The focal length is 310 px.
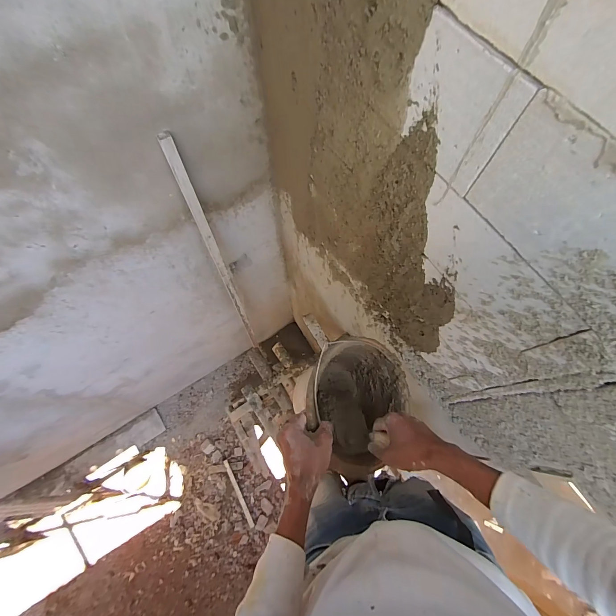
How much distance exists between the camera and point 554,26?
0.34 meters

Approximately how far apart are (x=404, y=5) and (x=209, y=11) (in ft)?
2.14

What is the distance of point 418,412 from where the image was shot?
1325 mm

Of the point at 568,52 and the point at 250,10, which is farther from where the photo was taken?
the point at 250,10

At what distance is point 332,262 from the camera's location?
140.5 centimetres

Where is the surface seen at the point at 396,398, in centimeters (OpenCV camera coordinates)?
(19.9, 20.2, 68.5)

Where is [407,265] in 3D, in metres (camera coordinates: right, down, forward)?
(0.280, -0.120, 0.865)

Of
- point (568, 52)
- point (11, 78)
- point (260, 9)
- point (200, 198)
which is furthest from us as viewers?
point (200, 198)

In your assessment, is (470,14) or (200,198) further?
(200,198)

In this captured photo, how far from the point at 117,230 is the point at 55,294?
43.4 cm

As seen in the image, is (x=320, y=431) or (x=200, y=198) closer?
(x=320, y=431)

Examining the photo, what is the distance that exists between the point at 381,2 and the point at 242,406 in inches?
63.75

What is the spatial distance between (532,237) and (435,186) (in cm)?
21.0

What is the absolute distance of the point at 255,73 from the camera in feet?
3.41

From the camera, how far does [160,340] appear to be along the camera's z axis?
2209 millimetres

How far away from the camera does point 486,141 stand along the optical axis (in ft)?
1.58

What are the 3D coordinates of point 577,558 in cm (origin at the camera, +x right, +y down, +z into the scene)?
(31.2, 29.1, 35.5)

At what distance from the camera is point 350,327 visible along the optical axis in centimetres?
166.3

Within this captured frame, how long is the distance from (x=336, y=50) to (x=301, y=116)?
309 mm

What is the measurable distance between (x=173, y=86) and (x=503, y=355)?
3.900 ft

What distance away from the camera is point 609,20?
0.31m

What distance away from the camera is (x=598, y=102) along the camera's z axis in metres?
0.34

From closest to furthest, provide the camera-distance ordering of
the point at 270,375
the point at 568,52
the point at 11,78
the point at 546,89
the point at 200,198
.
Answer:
the point at 568,52 → the point at 546,89 → the point at 11,78 → the point at 200,198 → the point at 270,375
